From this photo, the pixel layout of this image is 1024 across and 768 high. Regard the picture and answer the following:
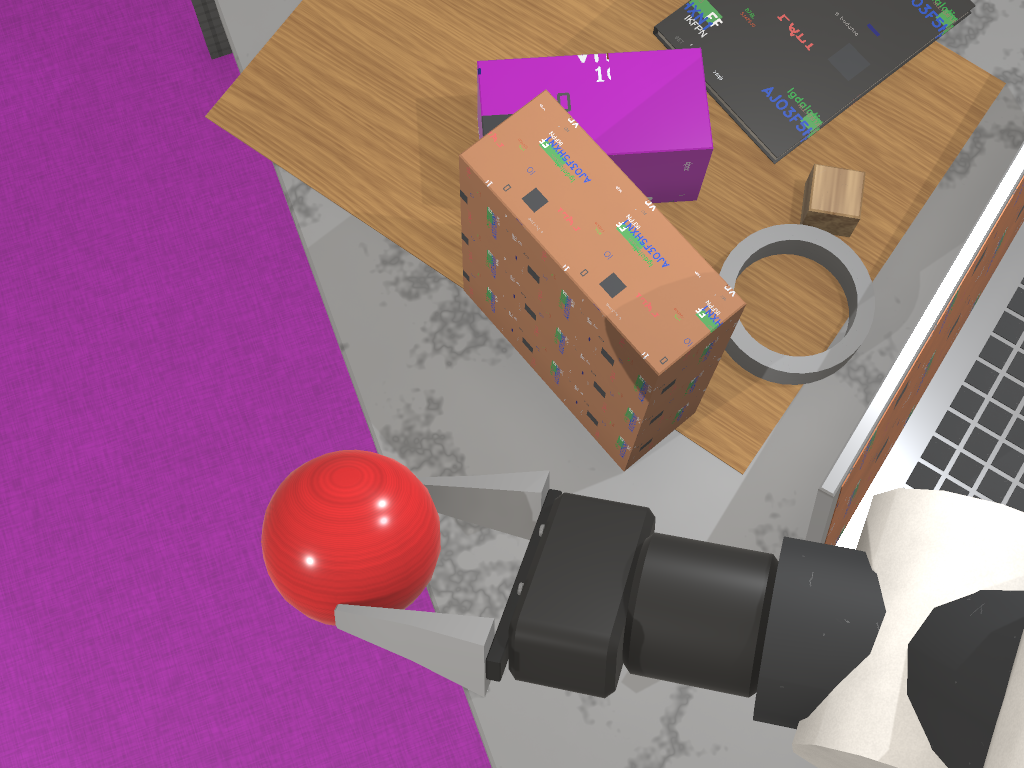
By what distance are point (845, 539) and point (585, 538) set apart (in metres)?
0.346

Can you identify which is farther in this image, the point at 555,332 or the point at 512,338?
the point at 512,338

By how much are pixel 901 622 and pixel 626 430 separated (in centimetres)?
32.8

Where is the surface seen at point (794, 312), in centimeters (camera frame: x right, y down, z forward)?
(17.7, -4.5, 98.2)

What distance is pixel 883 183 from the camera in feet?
3.308

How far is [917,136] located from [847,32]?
3.25 inches

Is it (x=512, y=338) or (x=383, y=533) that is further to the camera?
(x=512, y=338)

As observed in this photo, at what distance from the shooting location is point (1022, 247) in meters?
0.986

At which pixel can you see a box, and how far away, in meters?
(590, 279), 0.774 meters

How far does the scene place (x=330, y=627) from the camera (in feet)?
5.116

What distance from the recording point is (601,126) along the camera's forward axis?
931 mm

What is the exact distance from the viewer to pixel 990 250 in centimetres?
83.8

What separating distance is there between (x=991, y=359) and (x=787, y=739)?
26.4 centimetres

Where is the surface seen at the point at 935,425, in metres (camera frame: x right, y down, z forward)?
(0.257, 0.025, 0.951)

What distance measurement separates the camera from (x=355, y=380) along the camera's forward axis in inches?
38.02

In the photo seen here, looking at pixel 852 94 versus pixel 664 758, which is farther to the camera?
pixel 852 94

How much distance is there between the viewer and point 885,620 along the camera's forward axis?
1.878 feet

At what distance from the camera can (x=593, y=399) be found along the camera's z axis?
895 mm
